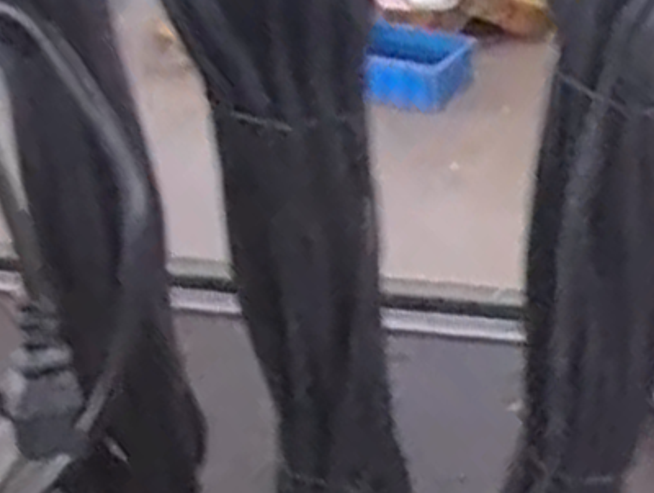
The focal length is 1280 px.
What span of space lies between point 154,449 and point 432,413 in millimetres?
670

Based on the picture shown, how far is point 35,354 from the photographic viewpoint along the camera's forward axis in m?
0.447

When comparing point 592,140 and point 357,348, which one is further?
point 357,348

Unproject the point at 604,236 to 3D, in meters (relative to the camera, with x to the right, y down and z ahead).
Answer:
(0.093, -0.003, 0.425)

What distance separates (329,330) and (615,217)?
4.81 inches

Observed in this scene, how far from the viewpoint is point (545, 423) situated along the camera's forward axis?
0.478 meters

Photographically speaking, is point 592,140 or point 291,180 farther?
point 291,180

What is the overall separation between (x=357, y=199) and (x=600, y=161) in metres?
0.093

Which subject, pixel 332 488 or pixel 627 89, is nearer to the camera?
pixel 627 89

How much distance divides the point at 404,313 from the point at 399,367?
57 mm

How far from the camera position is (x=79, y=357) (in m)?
0.461

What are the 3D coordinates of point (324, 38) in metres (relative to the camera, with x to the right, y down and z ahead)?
(-0.001, -0.066, 0.408)

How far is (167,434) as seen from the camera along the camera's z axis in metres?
0.574

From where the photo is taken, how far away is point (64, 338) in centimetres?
44.5

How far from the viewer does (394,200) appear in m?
2.902

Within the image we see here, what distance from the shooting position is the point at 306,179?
0.451 meters

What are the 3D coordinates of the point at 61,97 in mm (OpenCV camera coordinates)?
(-97, -54, 471)

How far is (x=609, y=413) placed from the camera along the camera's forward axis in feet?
1.549

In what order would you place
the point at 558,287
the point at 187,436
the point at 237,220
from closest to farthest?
the point at 558,287
the point at 237,220
the point at 187,436

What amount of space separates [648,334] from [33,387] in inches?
8.68

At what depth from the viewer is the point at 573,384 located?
0.464 meters

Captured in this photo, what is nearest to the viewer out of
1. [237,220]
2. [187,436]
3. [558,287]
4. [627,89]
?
[627,89]

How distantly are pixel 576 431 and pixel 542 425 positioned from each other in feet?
0.045
